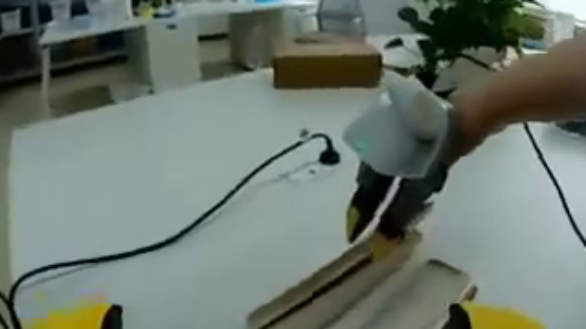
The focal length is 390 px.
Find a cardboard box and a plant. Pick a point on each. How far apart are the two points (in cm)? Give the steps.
Cardboard box: pixel (322, 61), depth ≈ 103.7 cm
Plant: pixel (473, 11), depth ≈ 99.1 cm
Offset across the image ≈ 45.8 cm
Depth offset = 103.7 - 99.1 = 4.6 cm
Total distance = √(offset across the image² + depth offset²) = √(45.8² + 4.6²) = 46.0 cm
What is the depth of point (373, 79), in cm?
106.5
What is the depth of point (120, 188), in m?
0.596
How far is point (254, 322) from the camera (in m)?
0.343
